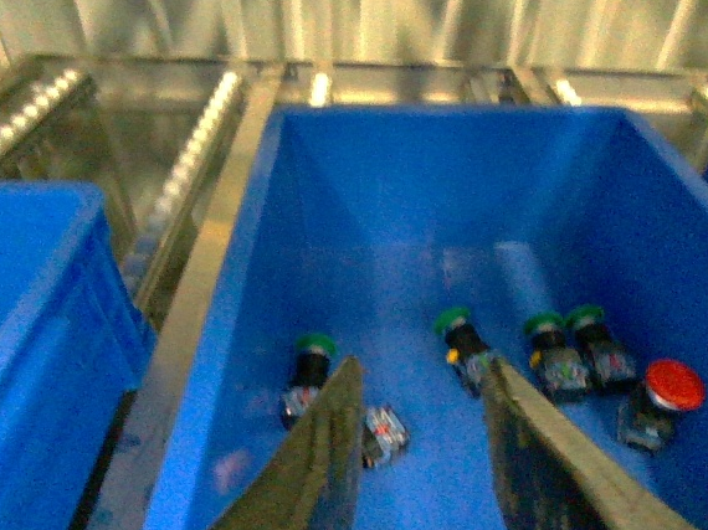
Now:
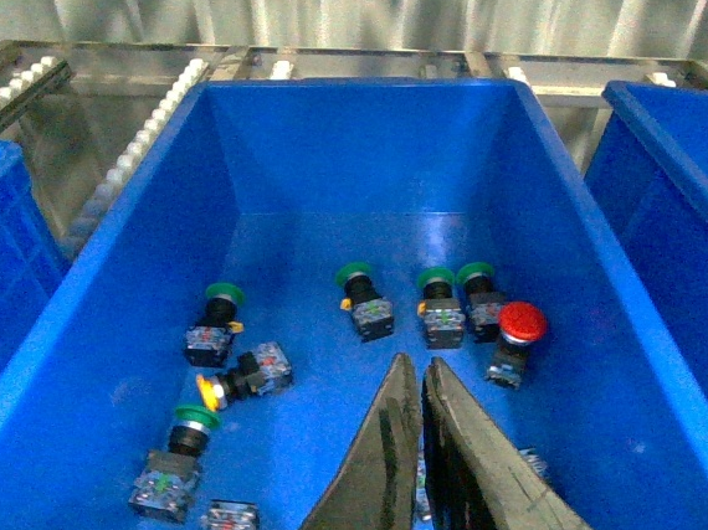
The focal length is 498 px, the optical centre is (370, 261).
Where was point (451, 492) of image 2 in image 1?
on the gripper
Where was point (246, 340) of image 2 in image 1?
hidden
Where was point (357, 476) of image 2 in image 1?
on the gripper
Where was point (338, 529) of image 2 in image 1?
on the gripper
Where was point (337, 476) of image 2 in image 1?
on the gripper
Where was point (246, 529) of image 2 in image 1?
out of view
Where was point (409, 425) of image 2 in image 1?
on the gripper
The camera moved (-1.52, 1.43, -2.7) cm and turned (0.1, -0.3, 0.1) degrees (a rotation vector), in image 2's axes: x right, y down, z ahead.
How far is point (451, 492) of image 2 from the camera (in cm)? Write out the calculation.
Same point in image 1: it moves with the camera, so can't triangulate
Depth by eye ≈ 7.3 cm
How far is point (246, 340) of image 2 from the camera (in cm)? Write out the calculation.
Same point in image 1: hidden, so can't triangulate
Depth by eye ≈ 47.7 cm
